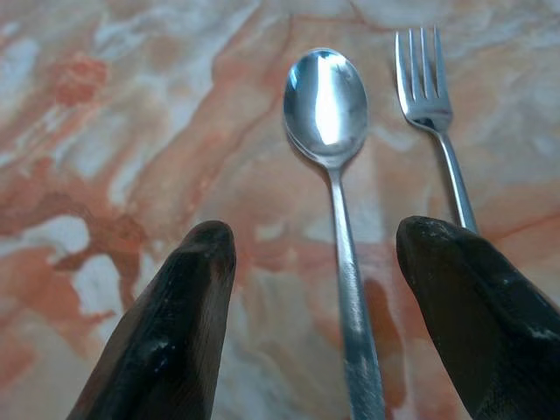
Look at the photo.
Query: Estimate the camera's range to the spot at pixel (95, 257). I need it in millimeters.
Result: 163 mm
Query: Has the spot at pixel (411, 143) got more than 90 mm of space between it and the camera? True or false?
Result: true
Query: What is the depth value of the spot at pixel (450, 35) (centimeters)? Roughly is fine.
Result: 19 cm
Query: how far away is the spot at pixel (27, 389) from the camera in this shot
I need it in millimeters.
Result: 143 mm
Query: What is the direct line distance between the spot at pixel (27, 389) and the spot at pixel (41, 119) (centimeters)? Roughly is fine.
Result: 14 cm
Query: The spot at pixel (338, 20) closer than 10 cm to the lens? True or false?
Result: false
